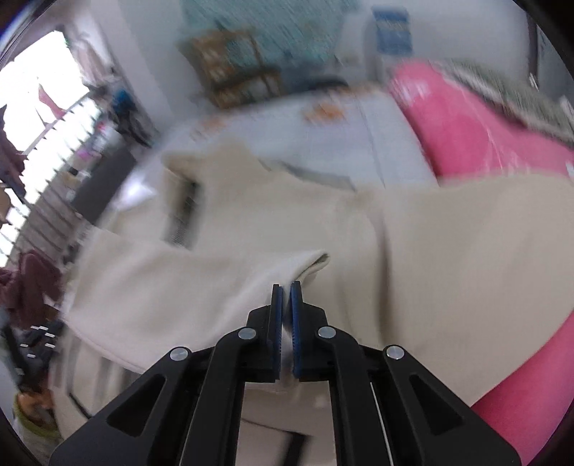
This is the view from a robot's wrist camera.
How far apart, point to point, are the point at <351, 81> and the point at <372, 167> in centimeters? I get 165.9cm.
Find out if the point at <312, 418> is farther than 6cm from the camera
Write 1 for yes and 0 for no. 1
Which sits further from the lens, the point at <372, 167> or the point at <117, 187>? the point at <117, 187>
Guess how far the point at <333, 229> is from the lens. Give it in centimeters. Estimated at 18.7cm.
